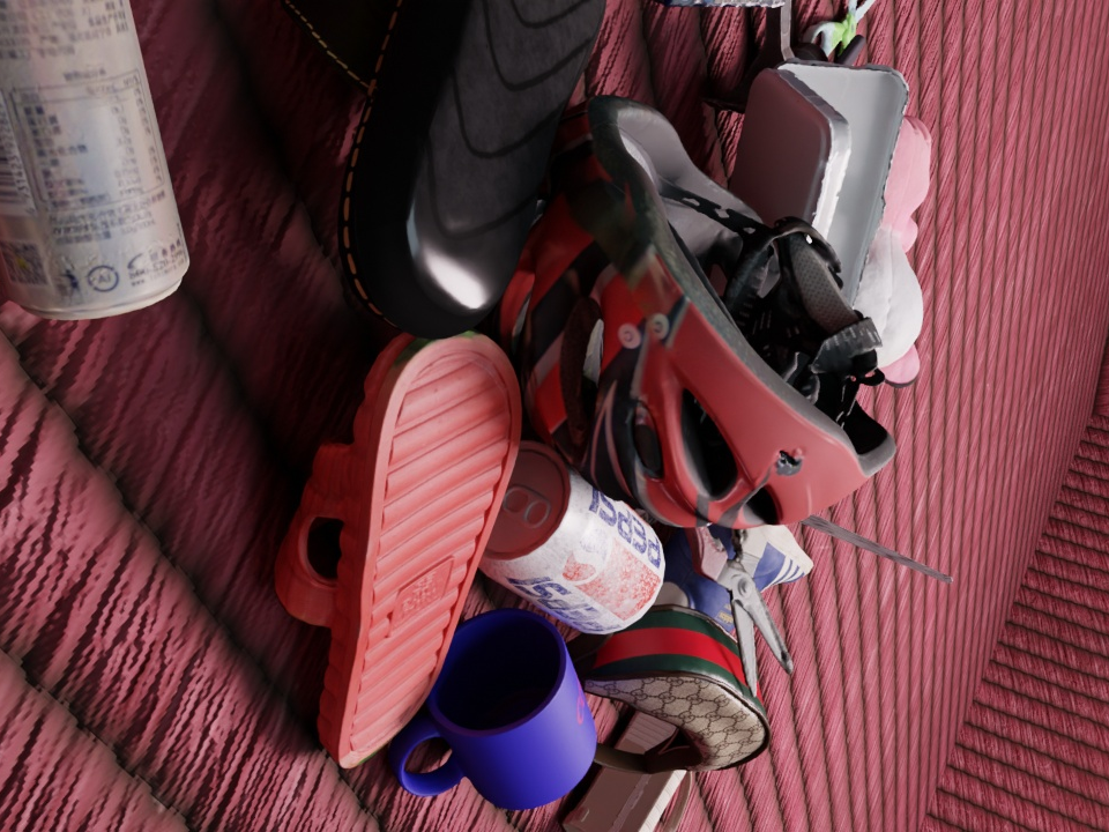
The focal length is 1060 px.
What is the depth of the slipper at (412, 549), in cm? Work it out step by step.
Edges: (486, 335), (326, 751)
Actual span across the line of sight ≈ 20.1 cm
Span in the image = sqrt((486 - 326)^2 + (751 - 335)^2) = 446 px
Depth = focal length * actual span / span in the image = 1060 * 20.1 / 446 = 47.8 cm
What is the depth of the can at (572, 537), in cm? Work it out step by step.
Edges: (502, 502), (656, 597)
Actual span across the line of sight ≈ 10.2 cm
Span in the image = sqrt((656 - 502)^2 + (597 - 502)^2) = 181 px
Depth = focal length * actual span / span in the image = 1060 * 10.2 / 181 = 59.7 cm
